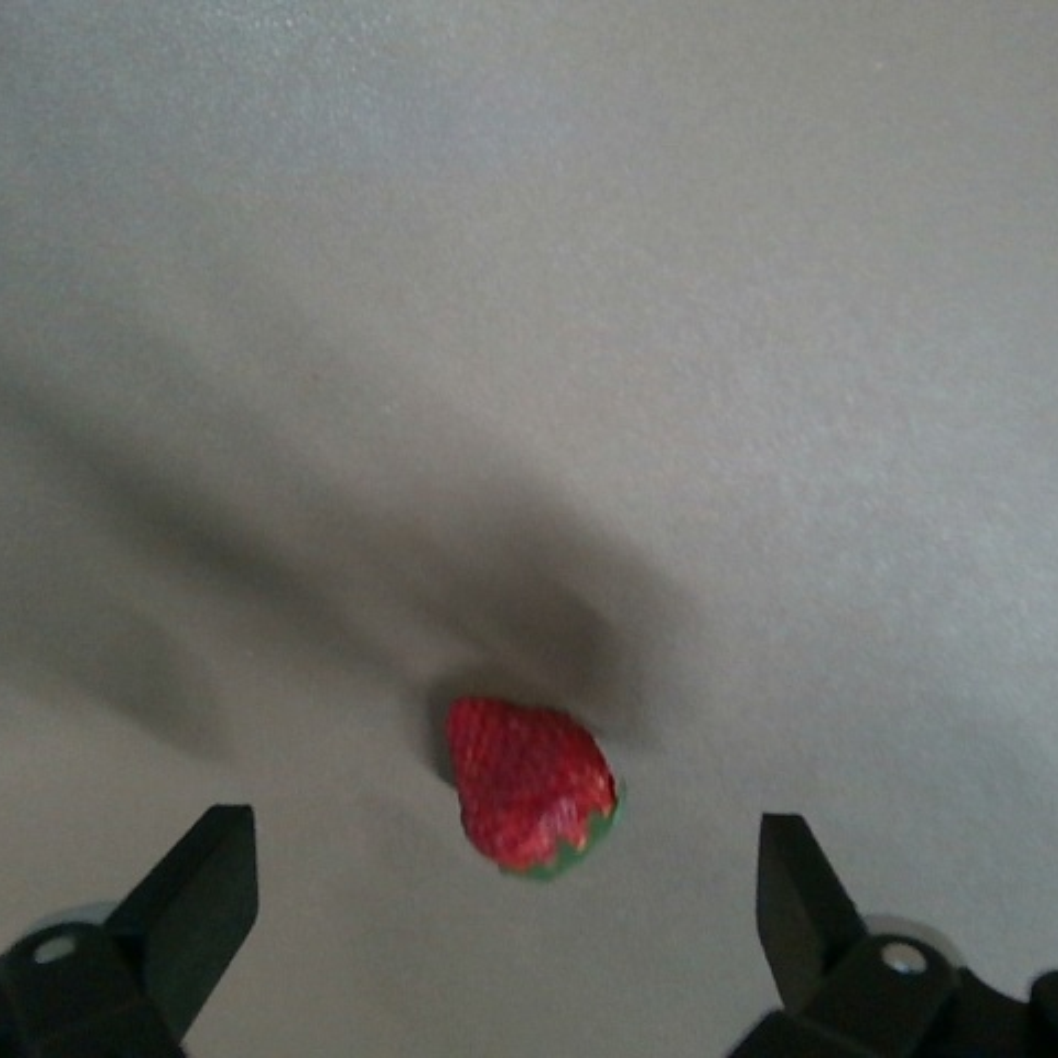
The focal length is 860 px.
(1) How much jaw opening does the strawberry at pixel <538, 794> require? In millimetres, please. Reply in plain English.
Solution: Edge to edge, the strawberry at pixel <538, 794> spans 30 mm.
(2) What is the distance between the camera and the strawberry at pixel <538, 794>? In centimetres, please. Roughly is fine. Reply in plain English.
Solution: The camera is separated from the strawberry at pixel <538, 794> by 16 cm.
